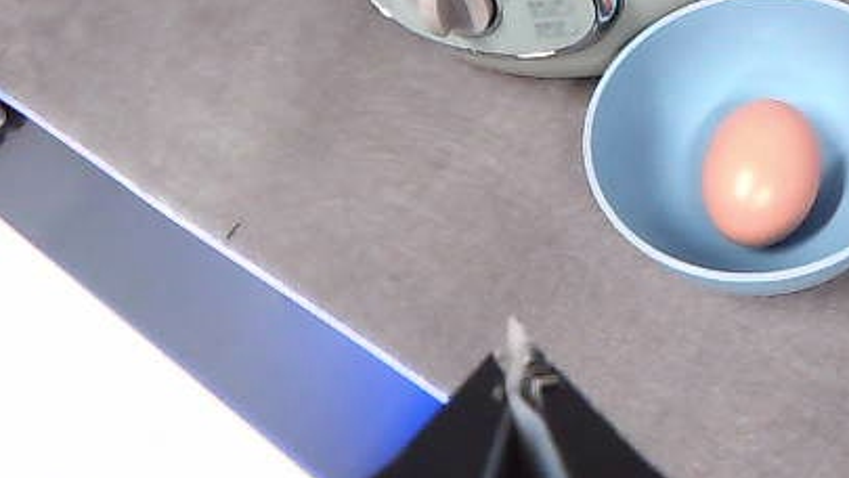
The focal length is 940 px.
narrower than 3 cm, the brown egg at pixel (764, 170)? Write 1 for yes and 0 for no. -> 0
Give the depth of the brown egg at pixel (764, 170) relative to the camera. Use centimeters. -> 34.4 cm
